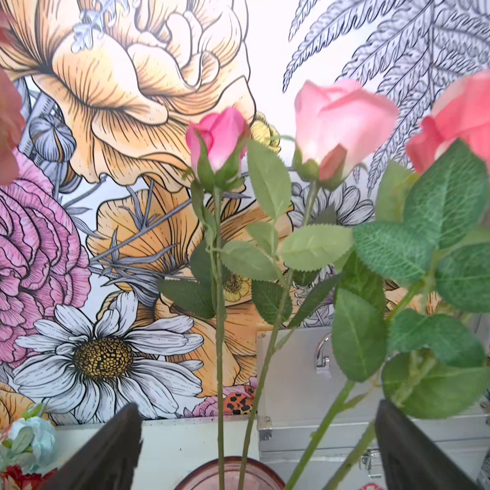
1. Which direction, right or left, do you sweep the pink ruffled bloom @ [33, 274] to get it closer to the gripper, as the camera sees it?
right
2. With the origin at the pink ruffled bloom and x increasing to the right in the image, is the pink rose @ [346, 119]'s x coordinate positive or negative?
positive
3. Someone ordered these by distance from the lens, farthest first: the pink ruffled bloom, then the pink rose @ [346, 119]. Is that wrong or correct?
correct
